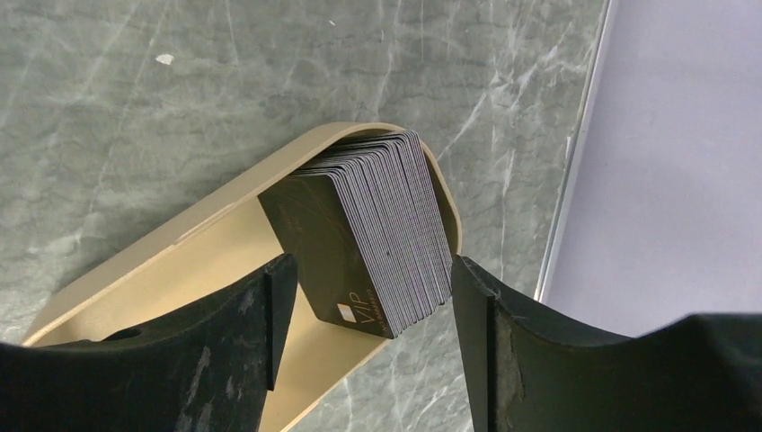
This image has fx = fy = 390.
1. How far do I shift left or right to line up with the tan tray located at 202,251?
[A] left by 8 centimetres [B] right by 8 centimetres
A
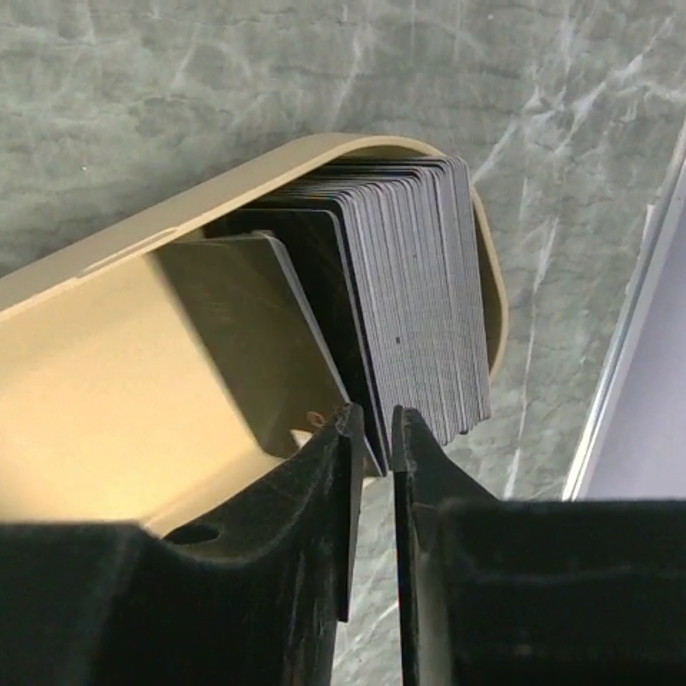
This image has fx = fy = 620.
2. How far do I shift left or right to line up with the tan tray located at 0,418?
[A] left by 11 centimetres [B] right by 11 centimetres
A
